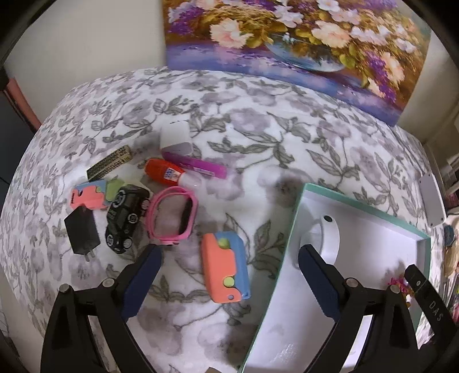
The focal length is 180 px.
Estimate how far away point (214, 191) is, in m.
0.21
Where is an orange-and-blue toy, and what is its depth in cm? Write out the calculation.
Pixel: (225, 268)
Edges: (202, 271), (247, 264)
Span in the image = √((247 − 202)² + (271 − 264)²) = 46 px
Physical span ≈ 4.3 cm
Distance = focal length × physical span ÷ span in the image = 180 × 4.3 ÷ 46 = 16.8 cm
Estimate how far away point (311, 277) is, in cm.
8.9
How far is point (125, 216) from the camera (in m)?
0.15
